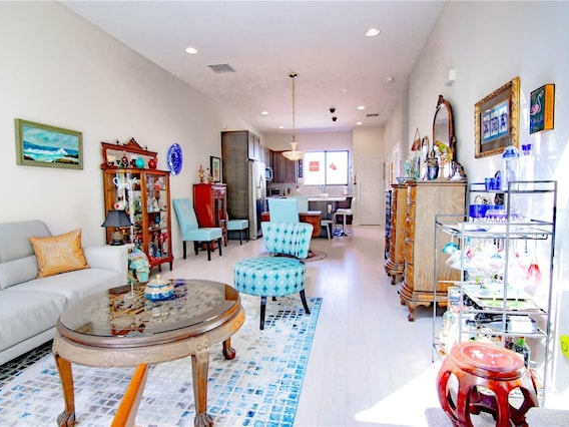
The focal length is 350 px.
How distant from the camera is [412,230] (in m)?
3.18

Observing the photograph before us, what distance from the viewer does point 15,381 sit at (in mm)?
2136

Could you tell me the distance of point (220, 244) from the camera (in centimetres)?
607

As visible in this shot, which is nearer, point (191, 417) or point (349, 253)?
point (191, 417)

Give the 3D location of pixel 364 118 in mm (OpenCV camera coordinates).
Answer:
(2136, -2538, 9272)

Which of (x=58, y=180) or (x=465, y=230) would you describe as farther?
(x=58, y=180)

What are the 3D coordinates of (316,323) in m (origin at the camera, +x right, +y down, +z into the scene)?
(0.28, 0.96, 3.01)

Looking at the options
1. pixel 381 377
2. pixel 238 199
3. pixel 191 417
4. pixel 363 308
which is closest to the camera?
pixel 191 417

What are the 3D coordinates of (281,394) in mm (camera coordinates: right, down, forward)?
(-14, 1037, 1982)

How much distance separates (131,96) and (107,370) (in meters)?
3.64

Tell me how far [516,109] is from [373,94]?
5022 mm

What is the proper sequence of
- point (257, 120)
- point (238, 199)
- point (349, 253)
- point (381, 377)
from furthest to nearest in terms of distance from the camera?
point (257, 120)
point (238, 199)
point (349, 253)
point (381, 377)

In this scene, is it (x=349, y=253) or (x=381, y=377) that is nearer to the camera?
(x=381, y=377)

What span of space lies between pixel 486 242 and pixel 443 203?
75 centimetres

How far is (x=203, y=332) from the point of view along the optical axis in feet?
5.52

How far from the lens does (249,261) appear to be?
3.23m

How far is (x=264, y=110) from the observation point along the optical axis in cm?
824

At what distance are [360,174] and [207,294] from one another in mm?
9211

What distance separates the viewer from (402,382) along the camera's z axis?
2098 millimetres

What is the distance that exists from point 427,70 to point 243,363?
420cm

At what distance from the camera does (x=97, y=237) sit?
4.08 m

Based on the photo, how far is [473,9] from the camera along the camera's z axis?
2.89m

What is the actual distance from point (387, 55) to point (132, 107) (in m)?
3.61
